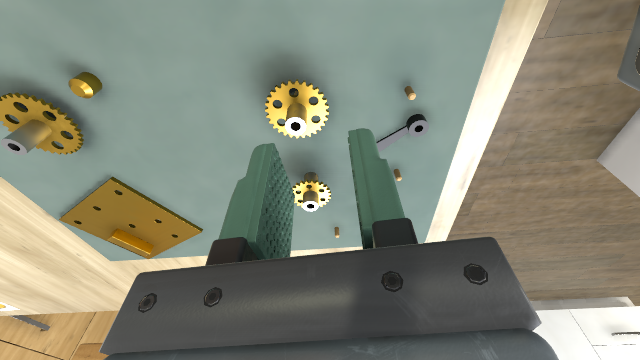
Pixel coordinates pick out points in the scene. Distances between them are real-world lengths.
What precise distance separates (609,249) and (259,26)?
2.671 m

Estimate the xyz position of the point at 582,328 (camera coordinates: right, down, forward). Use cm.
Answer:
(217.9, 123.3, 220.1)

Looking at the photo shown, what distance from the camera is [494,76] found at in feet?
0.642

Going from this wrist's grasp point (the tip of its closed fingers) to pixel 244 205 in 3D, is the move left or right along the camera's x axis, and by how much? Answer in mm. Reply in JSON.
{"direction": "left", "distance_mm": 26}

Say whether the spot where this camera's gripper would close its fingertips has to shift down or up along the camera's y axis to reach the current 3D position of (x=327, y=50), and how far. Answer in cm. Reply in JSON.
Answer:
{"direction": "up", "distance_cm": 7.8}

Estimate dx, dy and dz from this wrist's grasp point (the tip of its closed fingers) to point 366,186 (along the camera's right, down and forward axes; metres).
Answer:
(0.016, 0.009, -0.042)

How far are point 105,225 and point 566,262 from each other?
2.676m

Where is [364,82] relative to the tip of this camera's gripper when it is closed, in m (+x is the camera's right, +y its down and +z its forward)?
(0.032, -0.063, 0.057)

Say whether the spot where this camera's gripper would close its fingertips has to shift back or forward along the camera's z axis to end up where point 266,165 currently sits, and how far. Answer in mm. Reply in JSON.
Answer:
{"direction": "back", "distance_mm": 22}

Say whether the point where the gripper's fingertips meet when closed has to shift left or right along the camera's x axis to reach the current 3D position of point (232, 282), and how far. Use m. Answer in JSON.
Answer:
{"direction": "left", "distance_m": 0.021}

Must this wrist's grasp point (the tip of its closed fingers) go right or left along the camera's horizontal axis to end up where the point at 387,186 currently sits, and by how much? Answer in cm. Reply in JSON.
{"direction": "right", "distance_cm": 2.3}

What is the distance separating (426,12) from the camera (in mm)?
158

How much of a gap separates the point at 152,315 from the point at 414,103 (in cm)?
19.7

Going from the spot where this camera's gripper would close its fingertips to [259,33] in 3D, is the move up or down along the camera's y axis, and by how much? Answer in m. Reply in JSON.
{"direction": "up", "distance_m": 0.085}

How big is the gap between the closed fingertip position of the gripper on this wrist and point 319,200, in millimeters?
111

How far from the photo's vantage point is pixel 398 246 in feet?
0.215

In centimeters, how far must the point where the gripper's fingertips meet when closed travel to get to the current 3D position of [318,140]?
9.5

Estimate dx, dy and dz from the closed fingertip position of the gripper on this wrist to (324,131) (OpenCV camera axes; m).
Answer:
(0.004, -0.033, 0.085)

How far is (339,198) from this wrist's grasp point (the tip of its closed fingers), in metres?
0.146

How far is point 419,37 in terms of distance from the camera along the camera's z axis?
16.8 cm
